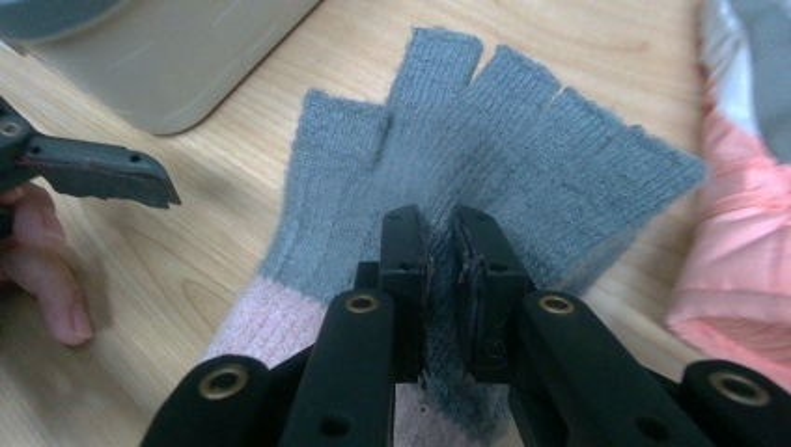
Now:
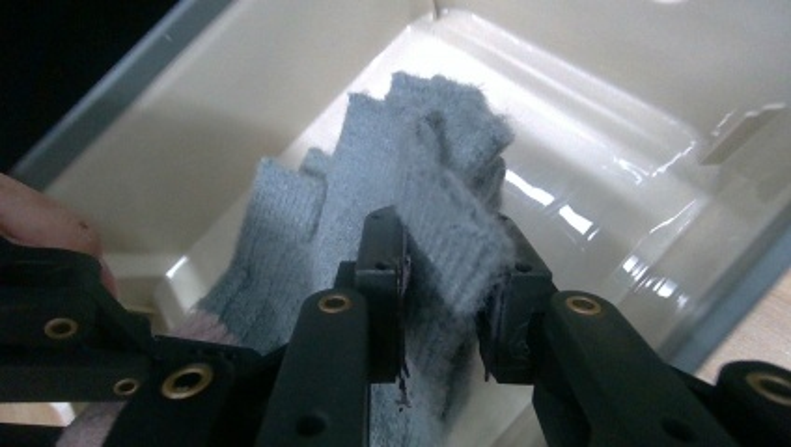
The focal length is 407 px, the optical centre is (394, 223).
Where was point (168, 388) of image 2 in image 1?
on the gripper
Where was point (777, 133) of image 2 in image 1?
out of view
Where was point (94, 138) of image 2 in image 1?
out of view
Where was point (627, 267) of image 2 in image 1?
out of view
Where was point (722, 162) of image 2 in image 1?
out of view
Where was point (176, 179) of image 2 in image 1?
out of view
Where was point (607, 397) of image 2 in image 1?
on the gripper
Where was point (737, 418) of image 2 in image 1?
on the gripper
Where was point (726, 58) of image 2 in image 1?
out of view
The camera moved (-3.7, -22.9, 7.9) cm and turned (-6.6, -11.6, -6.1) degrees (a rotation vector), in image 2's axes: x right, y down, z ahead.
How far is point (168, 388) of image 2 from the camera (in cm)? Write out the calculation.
In image 1: it moves with the camera, so can't triangulate
Estimated depth ~ 5.5 cm
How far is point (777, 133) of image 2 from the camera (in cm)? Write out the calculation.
In image 1: out of view, so can't triangulate
Estimated depth ~ 12.7 cm
